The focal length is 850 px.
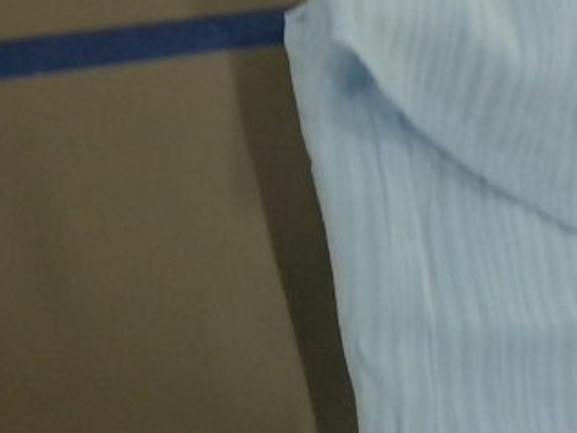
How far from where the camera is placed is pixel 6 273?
7.66 inches

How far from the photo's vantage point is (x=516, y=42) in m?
0.209

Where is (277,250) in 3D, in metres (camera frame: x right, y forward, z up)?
(-0.003, 0.207, -0.008)

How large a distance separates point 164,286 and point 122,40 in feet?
0.198

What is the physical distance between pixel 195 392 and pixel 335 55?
0.282 feet

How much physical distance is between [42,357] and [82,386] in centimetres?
1.1

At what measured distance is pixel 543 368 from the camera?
212 millimetres

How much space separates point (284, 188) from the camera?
209mm

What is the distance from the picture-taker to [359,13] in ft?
0.657

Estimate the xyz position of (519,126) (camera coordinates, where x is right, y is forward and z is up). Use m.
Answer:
(0.059, 0.212, 0.023)

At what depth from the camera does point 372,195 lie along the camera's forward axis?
20.6 cm

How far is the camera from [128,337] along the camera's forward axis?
0.198 m

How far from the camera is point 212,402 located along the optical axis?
0.657 feet

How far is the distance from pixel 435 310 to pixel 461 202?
0.028m

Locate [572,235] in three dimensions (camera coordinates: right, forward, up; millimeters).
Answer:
(75, 220, -5)

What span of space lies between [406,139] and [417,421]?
6.9 cm

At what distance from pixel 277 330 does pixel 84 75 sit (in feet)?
0.250

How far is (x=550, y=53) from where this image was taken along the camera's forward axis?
0.695 ft
